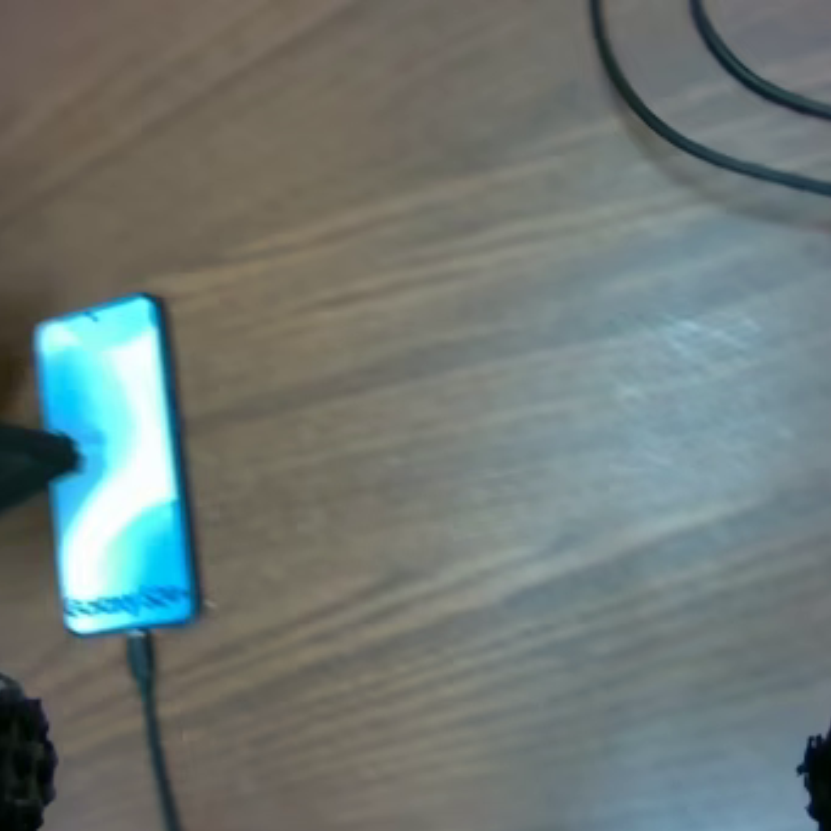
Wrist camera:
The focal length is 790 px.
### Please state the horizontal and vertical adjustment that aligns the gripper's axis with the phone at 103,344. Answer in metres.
It's 0.171 metres left and 0.050 metres down in the gripper's frame.

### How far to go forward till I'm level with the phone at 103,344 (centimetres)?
29.9 centimetres in the pointing direction.

